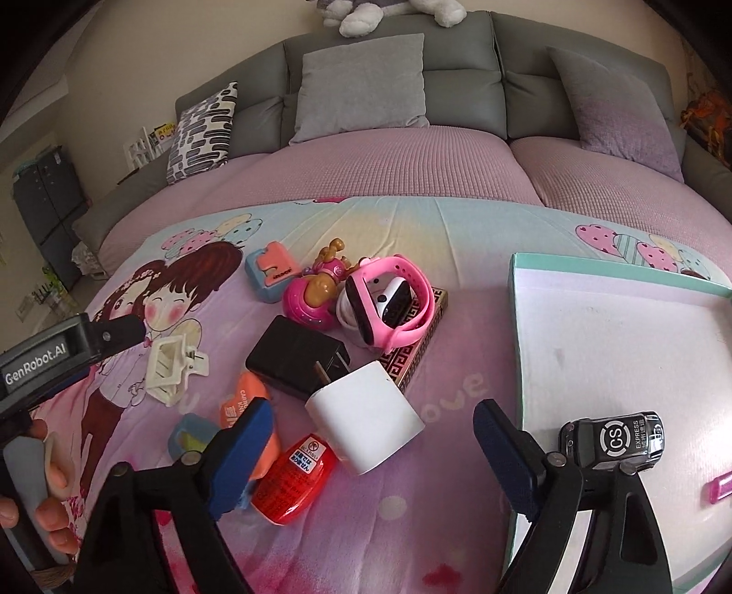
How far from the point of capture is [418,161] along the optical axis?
1.363 feet

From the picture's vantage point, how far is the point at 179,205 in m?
0.629

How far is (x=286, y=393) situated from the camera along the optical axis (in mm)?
161

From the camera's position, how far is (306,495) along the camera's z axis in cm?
11.6

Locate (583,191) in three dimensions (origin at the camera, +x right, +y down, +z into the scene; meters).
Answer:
(0.336, -0.209, 0.314)

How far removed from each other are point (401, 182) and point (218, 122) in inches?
35.90

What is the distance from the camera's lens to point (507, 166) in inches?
15.93

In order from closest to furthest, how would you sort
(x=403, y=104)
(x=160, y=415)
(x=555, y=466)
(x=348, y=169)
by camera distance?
(x=555, y=466), (x=160, y=415), (x=348, y=169), (x=403, y=104)

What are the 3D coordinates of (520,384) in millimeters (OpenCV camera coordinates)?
(71, 29, 117)

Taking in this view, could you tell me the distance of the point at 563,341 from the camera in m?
0.151

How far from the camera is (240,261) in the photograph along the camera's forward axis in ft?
0.916

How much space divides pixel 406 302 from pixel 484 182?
0.294m

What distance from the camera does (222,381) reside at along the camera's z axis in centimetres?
18.4

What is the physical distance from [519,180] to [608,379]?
0.377 m

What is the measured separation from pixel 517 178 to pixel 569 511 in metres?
0.479

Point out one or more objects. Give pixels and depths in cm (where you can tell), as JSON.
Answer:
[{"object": "quilt-covered tabletop", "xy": [458, 238], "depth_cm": 24.0}, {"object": "tray", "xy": [618, 347]}, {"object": "pink stick", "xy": [721, 487]}]

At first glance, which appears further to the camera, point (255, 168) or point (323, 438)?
point (255, 168)

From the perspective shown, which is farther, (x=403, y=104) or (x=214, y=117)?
(x=214, y=117)
